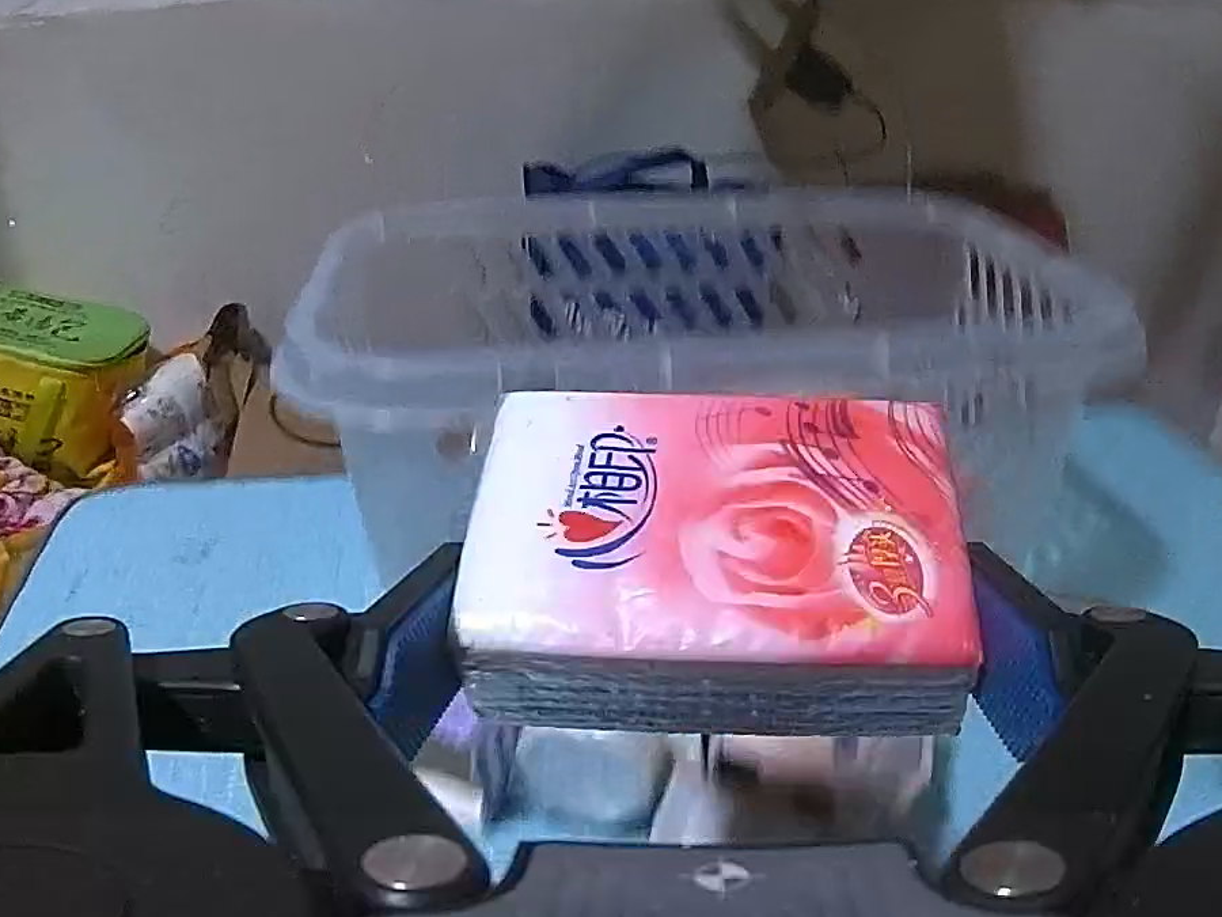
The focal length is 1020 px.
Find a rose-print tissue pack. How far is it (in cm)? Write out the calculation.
Position in the image: (720, 545)
Endpoints: (461, 559), (971, 574)
Apparent size = √((971 - 461)² + (574 - 559)²) = 510 px
Actual size ≈ 6.7 cm
Distance from the camera = focal length · actual size / apparent size = 1020 · 6.7 / 510 = 13.4 cm
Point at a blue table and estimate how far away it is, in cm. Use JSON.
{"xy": [197, 565], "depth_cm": 38.5}
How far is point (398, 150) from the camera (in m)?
1.06
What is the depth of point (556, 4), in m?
1.04
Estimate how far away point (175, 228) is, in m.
1.03
